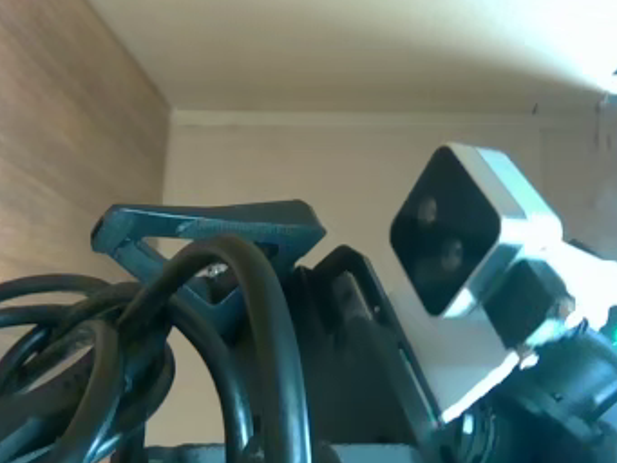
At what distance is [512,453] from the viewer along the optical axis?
0.245 m

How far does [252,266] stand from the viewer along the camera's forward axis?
0.099 meters

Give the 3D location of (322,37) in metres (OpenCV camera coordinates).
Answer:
(0.019, -0.260, 0.799)

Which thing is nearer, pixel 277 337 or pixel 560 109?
pixel 277 337

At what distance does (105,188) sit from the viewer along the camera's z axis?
80.1cm

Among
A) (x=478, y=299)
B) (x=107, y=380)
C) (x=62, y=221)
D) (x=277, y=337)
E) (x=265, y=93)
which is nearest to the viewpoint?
(x=277, y=337)

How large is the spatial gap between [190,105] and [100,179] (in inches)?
11.62

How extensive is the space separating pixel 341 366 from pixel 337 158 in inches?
32.68

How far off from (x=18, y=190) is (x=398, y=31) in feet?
1.665

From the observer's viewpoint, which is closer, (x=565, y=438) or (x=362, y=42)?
(x=565, y=438)

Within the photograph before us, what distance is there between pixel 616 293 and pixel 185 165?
88.6 cm

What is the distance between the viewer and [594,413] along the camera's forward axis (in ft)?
0.778

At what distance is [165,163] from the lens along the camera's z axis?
101.9 centimetres

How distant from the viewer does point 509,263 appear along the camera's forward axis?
0.173 m

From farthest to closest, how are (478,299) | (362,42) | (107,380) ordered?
1. (362,42)
2. (478,299)
3. (107,380)

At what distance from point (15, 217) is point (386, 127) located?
616 mm

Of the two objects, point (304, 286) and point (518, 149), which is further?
point (518, 149)

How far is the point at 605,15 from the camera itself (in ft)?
2.414

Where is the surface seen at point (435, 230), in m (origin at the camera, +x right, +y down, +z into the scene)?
(0.040, 0.000, 0.189)

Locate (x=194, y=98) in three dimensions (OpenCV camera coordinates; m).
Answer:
(-0.194, -0.225, 1.002)

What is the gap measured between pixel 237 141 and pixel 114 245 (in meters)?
0.859

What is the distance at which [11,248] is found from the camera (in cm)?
59.0

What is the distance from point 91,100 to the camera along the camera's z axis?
74.9cm
